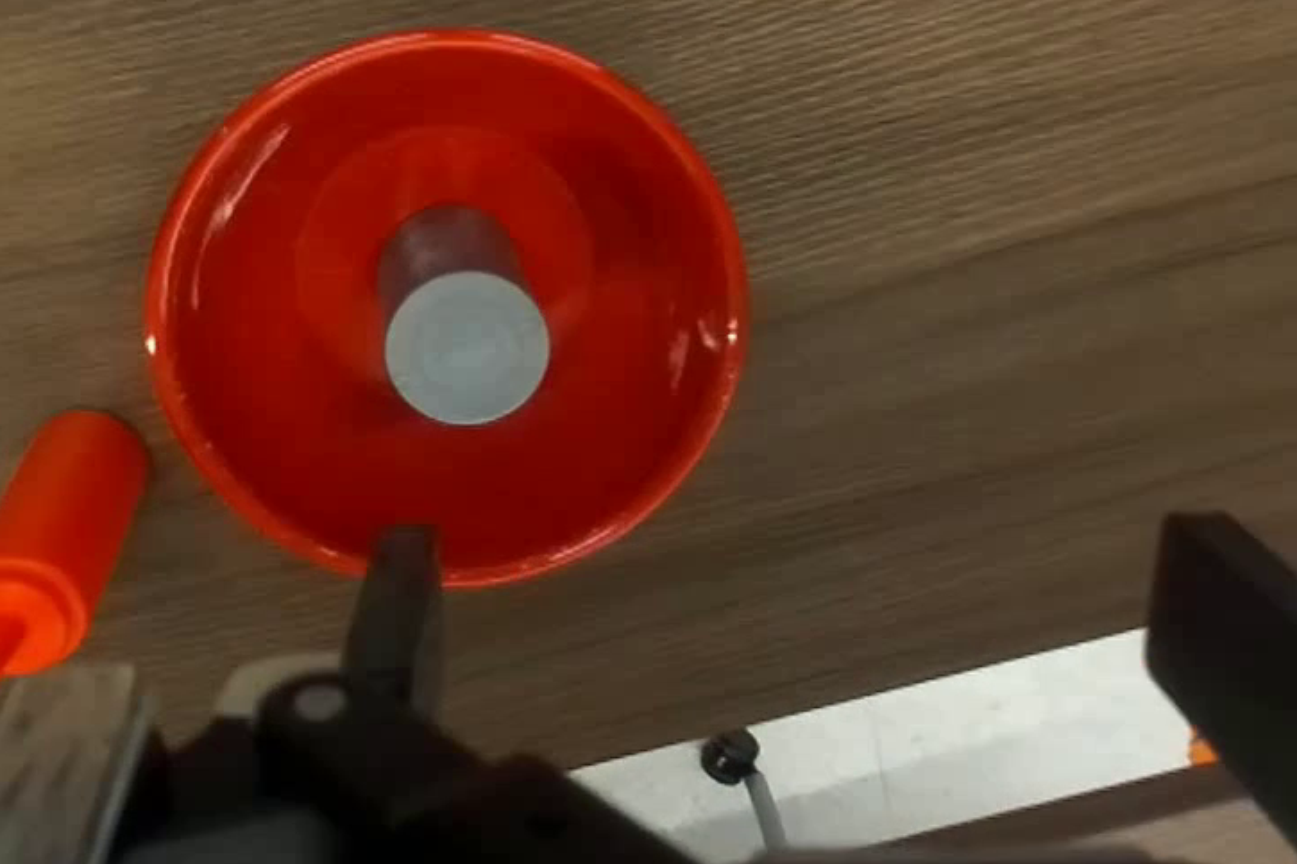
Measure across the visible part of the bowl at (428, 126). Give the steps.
Real size ≈ 15.4 cm
Opposite edges: (150, 267), (743, 342)
Apparent size = √((743 − 150)² + (342 − 267)²) = 598 px
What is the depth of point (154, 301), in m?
0.339
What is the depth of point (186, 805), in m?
0.109
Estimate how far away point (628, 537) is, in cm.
45.0
